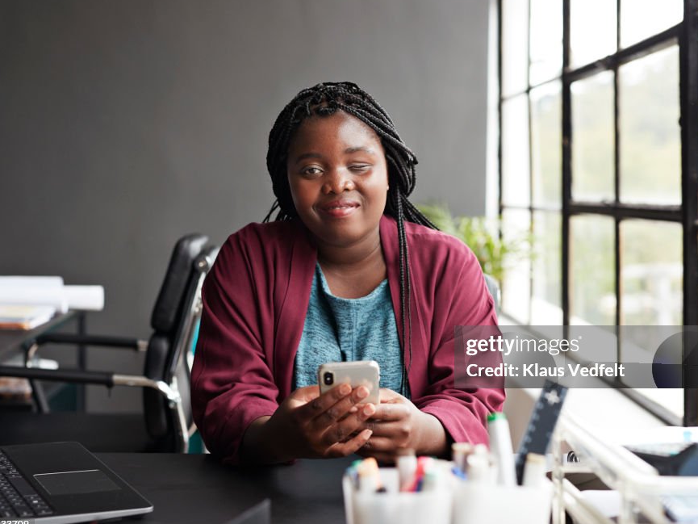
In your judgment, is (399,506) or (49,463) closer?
(399,506)

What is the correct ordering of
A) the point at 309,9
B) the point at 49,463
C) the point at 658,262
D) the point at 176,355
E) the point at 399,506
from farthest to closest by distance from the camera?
the point at 309,9
the point at 658,262
the point at 176,355
the point at 49,463
the point at 399,506

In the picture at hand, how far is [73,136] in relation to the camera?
163 inches

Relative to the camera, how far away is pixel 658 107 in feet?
10.3

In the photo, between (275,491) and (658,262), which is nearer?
(275,491)

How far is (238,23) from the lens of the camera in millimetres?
4078

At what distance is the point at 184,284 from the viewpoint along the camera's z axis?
230 cm

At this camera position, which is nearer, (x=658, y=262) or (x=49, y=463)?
(x=49, y=463)

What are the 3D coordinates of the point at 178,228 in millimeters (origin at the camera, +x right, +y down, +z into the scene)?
(-875, -170, 4174)

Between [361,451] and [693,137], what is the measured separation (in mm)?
1257

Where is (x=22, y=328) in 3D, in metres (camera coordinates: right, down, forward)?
(-1.10, 0.22, 2.76)

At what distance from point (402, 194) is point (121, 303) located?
113 inches

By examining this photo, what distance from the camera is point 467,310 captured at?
1.50 metres

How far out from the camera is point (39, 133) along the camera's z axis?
4.14 meters

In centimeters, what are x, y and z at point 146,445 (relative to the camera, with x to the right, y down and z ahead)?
(-59, 53, 236)

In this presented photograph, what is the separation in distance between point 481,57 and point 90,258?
2244mm

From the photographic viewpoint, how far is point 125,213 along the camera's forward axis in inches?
164

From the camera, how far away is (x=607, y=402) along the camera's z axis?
8.25 feet

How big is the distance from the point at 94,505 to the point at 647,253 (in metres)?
2.88

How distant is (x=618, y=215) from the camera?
2.50 meters

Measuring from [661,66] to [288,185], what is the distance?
4.23 feet

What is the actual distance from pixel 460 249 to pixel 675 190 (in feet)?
2.93

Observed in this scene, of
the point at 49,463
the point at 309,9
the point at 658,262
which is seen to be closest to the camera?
the point at 49,463
